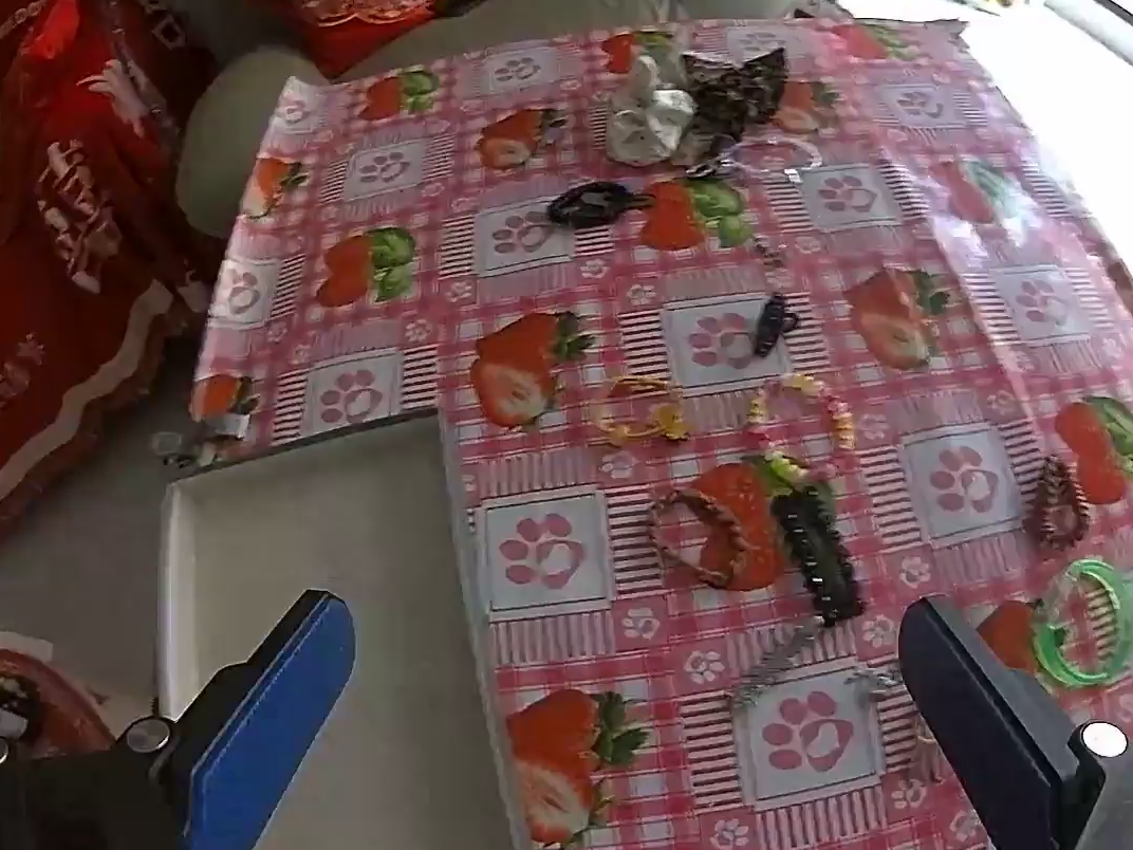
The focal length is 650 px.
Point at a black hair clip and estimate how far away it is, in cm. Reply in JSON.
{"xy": [589, 204], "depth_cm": 47.4}
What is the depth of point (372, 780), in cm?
29.6
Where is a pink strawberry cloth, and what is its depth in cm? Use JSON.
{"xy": [1005, 314], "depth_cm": 41.1}
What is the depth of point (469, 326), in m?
0.438
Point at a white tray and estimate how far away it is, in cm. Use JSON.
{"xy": [394, 834], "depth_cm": 28.1}
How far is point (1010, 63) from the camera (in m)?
1.514
